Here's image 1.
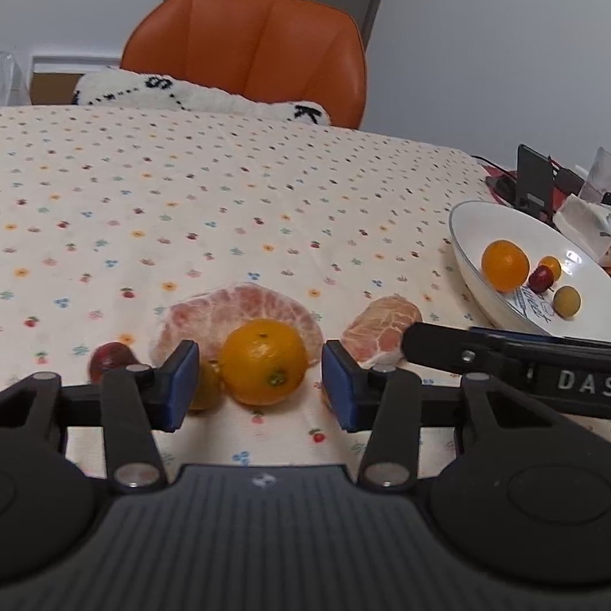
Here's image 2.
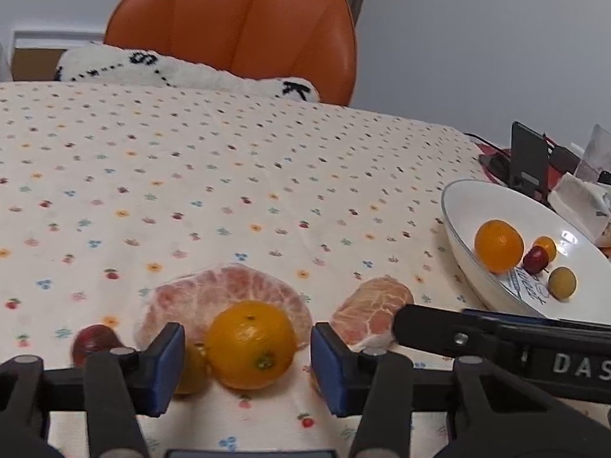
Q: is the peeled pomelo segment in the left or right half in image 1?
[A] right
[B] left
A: B
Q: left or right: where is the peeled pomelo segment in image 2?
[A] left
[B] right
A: A
